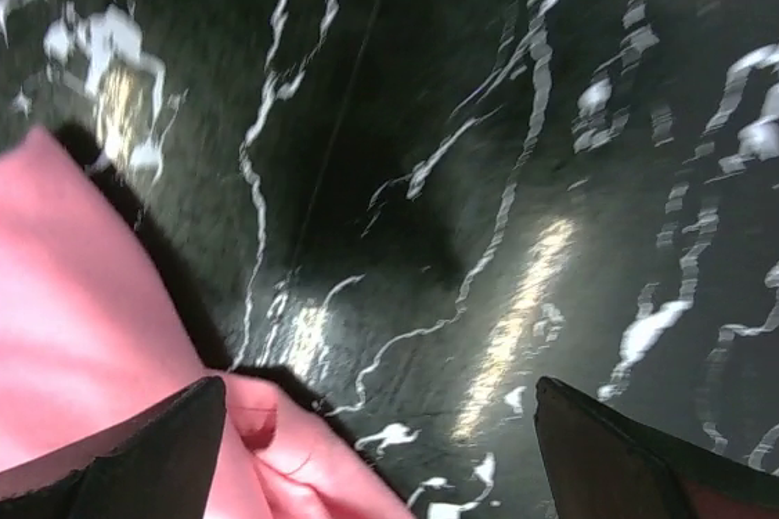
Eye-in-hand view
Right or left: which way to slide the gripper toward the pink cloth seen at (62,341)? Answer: Left.
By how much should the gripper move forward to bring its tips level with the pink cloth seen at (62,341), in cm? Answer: 0.6 cm.
